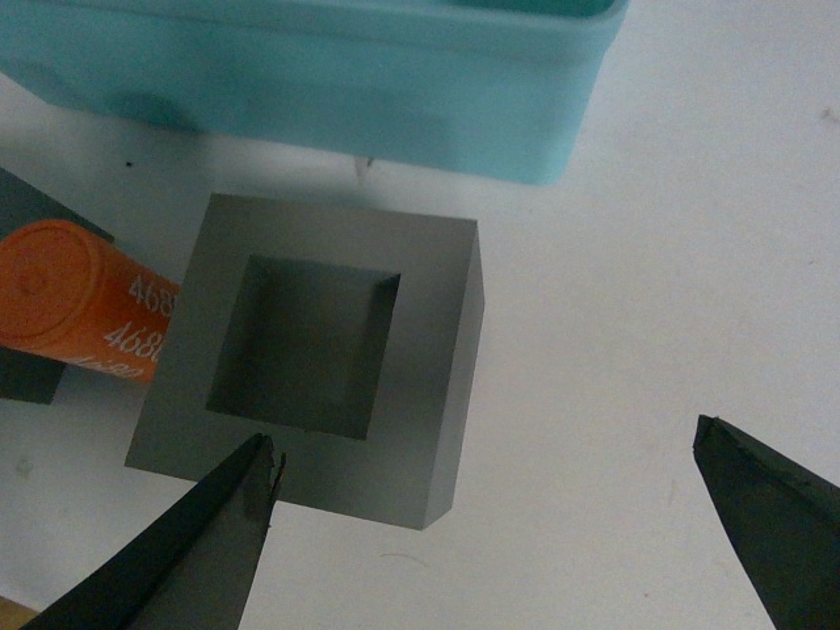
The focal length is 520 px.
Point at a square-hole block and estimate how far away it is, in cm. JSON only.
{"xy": [440, 328], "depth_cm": 15.3}
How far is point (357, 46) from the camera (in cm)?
17.6
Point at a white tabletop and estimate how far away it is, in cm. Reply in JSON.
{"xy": [630, 289], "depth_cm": 23.1}
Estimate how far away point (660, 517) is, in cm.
20.4
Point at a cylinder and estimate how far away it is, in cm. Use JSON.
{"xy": [79, 309], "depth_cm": 16.9}
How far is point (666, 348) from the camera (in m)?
0.221
